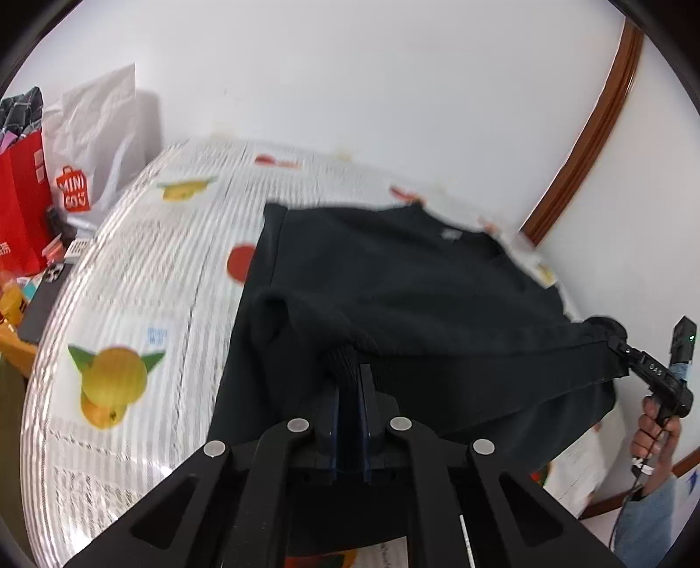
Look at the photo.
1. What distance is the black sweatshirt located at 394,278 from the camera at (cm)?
26.3 cm.
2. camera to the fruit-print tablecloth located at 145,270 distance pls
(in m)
0.194 m.
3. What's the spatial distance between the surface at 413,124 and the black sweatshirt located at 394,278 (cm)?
40.3 cm.
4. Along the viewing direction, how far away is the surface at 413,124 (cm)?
48.0 cm.
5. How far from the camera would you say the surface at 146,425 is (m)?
0.120 m.
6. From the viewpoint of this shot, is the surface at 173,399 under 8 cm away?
Nope.
